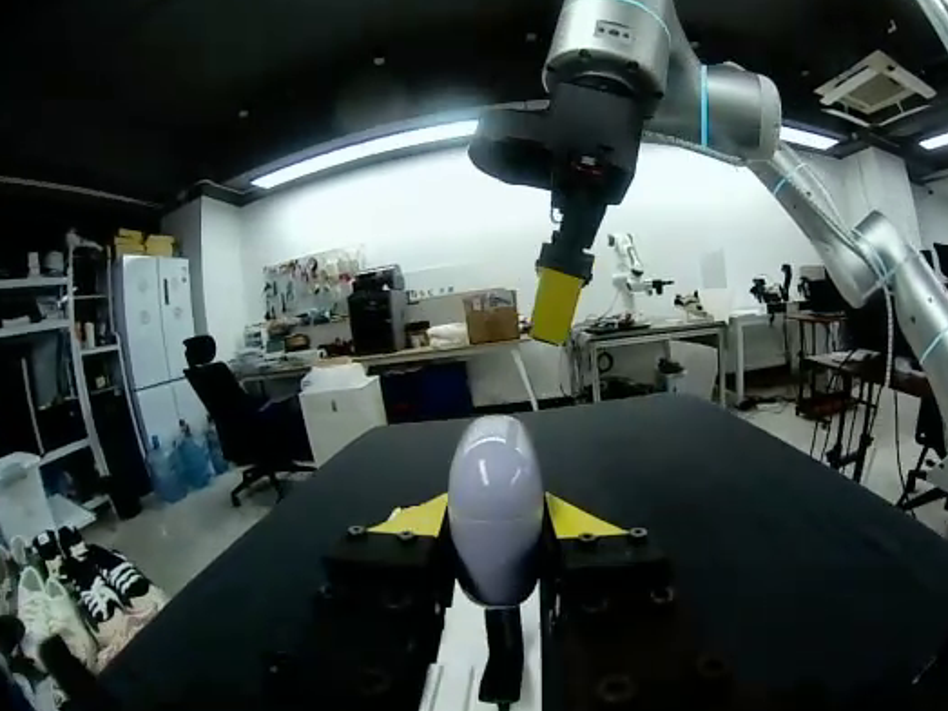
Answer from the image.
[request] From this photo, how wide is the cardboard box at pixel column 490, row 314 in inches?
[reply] 12.9
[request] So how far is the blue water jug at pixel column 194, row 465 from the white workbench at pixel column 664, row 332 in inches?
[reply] 135.7
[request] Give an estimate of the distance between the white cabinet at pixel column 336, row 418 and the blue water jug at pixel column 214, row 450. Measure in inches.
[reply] 54.1
